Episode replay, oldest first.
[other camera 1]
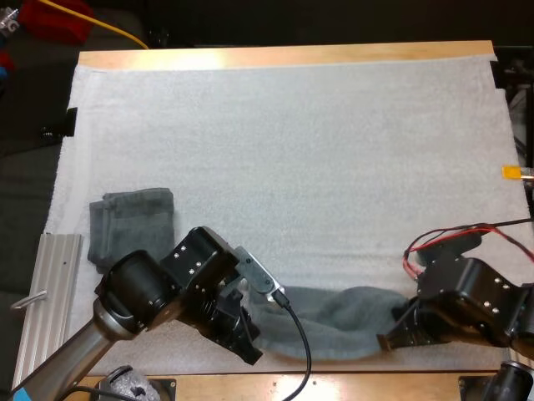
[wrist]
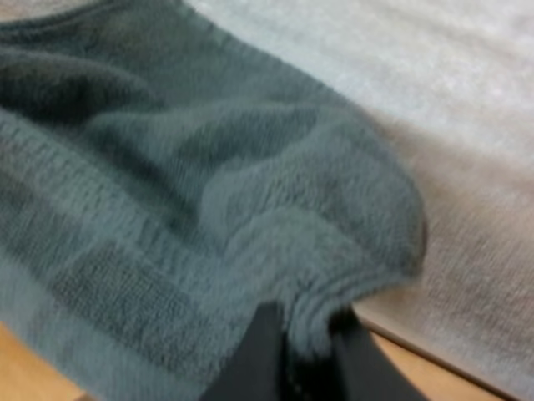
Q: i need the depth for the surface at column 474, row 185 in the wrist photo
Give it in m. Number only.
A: 0.355
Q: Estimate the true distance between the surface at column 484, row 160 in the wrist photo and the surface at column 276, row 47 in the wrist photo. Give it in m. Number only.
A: 0.174
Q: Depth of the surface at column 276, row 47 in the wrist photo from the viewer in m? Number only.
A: 0.390
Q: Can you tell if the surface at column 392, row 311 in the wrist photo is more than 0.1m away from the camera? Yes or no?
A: yes
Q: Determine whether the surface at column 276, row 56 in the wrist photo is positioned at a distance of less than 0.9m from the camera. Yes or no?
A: yes
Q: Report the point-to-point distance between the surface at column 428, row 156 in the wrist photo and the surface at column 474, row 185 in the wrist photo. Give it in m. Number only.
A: 0.037
